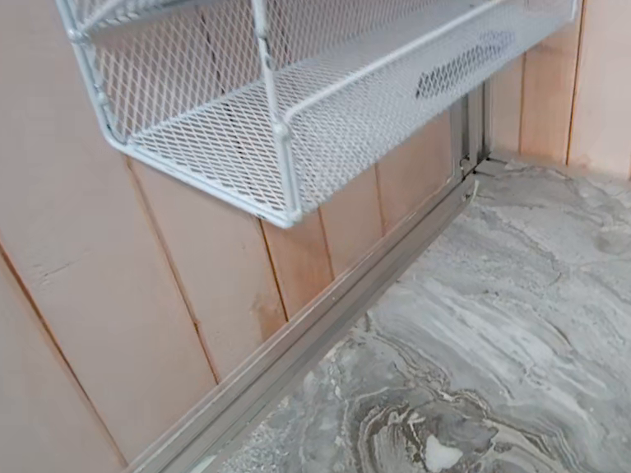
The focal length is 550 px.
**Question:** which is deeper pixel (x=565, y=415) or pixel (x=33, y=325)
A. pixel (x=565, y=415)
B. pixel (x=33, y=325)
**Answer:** B

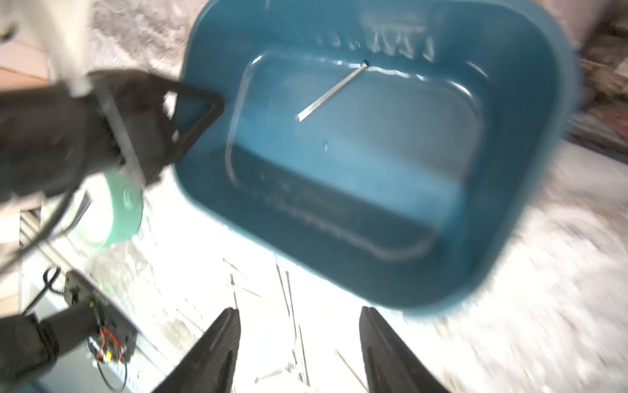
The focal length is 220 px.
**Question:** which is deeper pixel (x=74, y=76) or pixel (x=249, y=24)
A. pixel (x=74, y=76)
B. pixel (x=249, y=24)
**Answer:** B

